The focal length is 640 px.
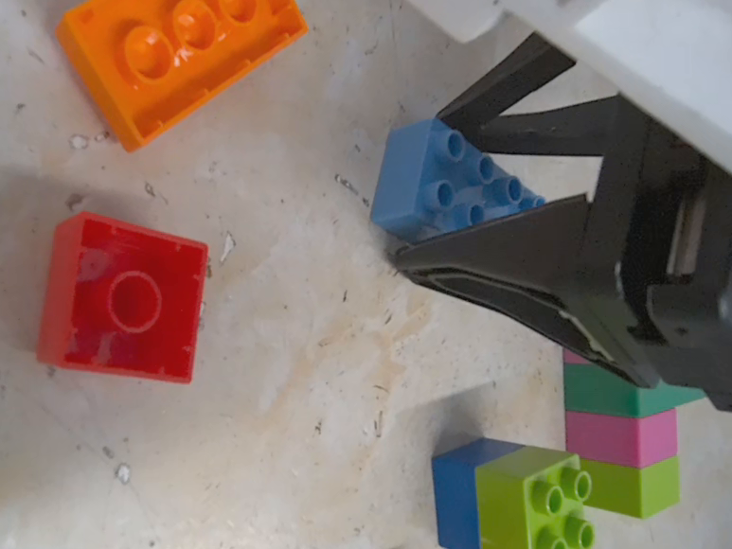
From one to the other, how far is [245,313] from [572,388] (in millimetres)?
161

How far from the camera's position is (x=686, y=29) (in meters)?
0.118

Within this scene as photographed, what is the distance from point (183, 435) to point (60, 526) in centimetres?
3.8

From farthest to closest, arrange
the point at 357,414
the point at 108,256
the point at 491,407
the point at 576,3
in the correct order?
1. the point at 491,407
2. the point at 357,414
3. the point at 108,256
4. the point at 576,3

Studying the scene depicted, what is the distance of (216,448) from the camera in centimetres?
17.1

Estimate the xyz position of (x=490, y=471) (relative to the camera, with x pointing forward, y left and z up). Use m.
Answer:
(0.218, -0.039, -0.062)

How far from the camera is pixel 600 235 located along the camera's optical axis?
145 mm

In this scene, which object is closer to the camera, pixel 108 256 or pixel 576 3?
pixel 576 3

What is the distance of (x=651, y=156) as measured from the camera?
0.147m

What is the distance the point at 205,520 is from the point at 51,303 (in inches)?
2.82

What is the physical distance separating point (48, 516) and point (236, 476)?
0.053 m

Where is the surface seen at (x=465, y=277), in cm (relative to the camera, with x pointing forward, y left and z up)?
(19.6, -2.7, -0.2)

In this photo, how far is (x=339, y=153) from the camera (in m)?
0.205

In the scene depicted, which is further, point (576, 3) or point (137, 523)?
point (137, 523)

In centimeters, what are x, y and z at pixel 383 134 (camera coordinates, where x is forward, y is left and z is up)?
(21.9, -0.4, 4.3)

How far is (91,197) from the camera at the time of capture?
0.150 m

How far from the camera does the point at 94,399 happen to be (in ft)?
0.485

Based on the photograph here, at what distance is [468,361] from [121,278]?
0.147m

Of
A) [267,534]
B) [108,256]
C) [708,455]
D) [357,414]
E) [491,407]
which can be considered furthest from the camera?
[708,455]

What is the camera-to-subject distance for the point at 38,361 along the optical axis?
13.9cm

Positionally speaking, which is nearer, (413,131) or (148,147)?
(148,147)

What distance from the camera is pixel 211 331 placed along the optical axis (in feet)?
0.562

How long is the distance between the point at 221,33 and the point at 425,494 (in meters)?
0.157
